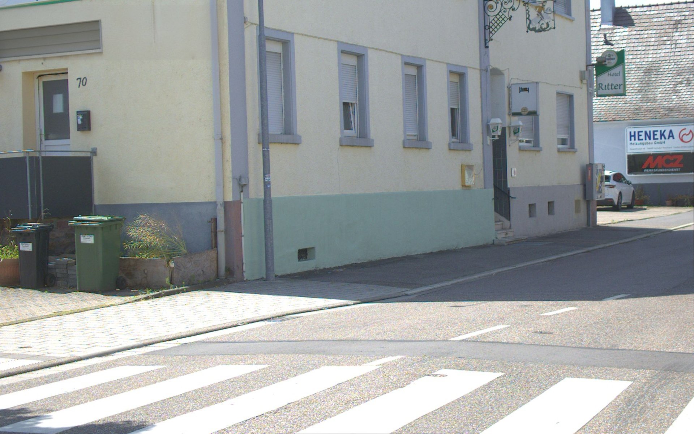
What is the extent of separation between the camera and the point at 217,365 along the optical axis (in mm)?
10759

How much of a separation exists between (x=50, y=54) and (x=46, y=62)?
17 centimetres

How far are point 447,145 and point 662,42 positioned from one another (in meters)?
33.9

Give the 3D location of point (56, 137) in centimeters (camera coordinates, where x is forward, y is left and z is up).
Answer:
(2057, 479, 124)

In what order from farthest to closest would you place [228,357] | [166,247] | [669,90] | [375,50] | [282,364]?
1. [669,90]
2. [375,50]
3. [166,247]
4. [228,357]
5. [282,364]

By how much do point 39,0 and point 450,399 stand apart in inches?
546

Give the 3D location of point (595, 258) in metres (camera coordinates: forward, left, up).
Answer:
(23.90, -4.85, -0.88)

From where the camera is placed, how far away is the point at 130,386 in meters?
9.74

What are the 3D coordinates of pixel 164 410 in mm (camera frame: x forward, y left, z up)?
(8489, 1237, -1345)

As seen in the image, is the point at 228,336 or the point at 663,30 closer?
the point at 228,336

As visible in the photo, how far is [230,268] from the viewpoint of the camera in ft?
60.8

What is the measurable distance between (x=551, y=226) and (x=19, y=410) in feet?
78.3

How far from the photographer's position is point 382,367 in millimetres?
10061

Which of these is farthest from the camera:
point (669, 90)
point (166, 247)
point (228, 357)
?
point (669, 90)

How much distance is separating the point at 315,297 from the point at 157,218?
3.00 metres

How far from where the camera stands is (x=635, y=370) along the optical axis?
980 centimetres

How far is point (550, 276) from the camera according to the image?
64.2 feet

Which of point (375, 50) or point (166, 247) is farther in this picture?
point (375, 50)

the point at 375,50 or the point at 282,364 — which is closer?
the point at 282,364

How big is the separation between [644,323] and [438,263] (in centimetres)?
971

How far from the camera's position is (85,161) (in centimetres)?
1938

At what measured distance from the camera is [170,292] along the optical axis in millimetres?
16956

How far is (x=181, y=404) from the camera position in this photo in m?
8.78
